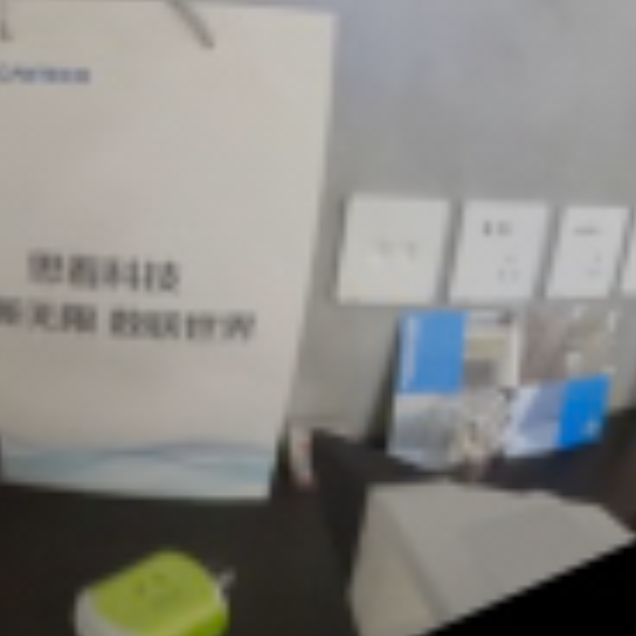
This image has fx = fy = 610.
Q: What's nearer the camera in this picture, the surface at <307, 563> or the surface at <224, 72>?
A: The surface at <224, 72>
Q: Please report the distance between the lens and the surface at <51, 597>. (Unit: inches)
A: Approx. 13.4 in
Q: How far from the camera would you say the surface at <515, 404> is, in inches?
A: Approx. 21.5 in
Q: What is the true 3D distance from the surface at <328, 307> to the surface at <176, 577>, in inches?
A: Approx. 9.8 in
